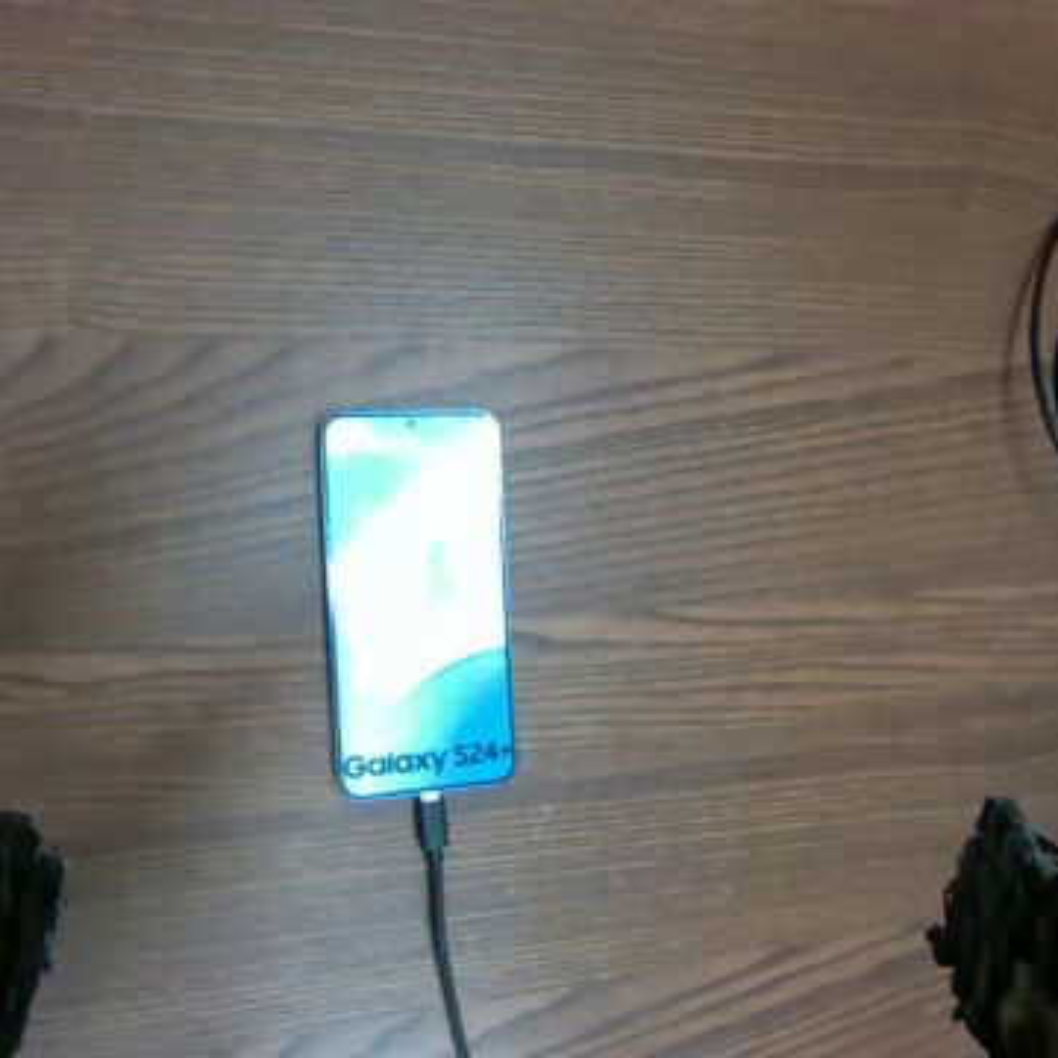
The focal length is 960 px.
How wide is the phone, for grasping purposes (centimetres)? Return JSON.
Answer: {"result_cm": 7.4}
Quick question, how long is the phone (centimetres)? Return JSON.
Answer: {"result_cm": 15.6}
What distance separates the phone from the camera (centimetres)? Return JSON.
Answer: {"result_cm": 39.9}
